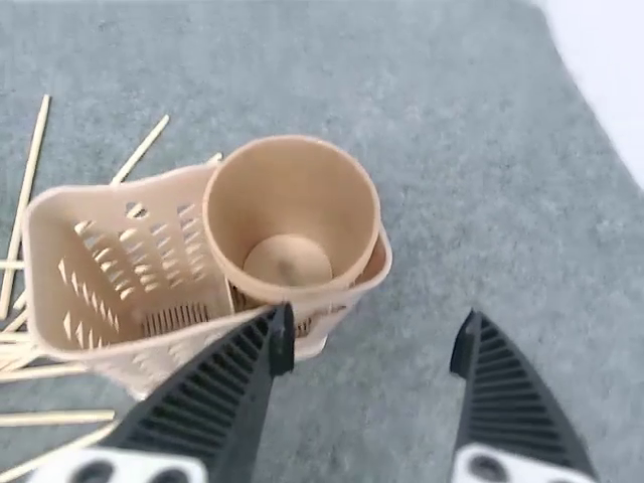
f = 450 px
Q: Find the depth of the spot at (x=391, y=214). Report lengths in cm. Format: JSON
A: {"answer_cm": 40.2}
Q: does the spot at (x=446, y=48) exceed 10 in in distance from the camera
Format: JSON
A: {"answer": true}
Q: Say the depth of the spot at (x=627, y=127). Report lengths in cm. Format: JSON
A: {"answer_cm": 48.7}
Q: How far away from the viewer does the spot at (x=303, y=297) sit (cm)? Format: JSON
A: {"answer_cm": 18.5}
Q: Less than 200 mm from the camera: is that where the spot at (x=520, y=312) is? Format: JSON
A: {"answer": false}
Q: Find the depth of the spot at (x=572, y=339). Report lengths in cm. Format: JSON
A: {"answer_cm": 38.4}
